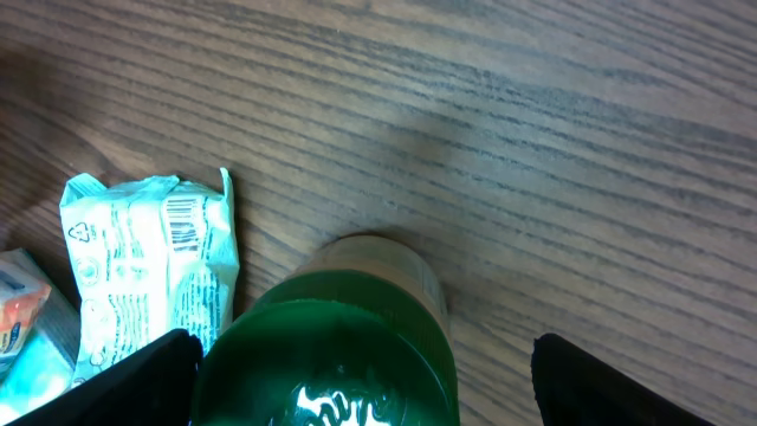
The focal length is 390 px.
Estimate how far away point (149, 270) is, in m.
0.163
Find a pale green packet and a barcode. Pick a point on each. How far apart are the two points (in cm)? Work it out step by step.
Pale green packet: at (148, 228), depth ≈ 16.0 cm
Barcode: at (180, 206), depth ≈ 15.8 cm
Difference in the image plane ≈ 1.8 cm
Depth difference = 16.0 - 15.8 = 0.2 cm
Total distance = √(difference in the image plane² + depth difference²) = √(1.8² + 0.2²) = 1.8 cm
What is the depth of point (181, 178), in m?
0.177
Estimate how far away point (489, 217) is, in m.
0.161
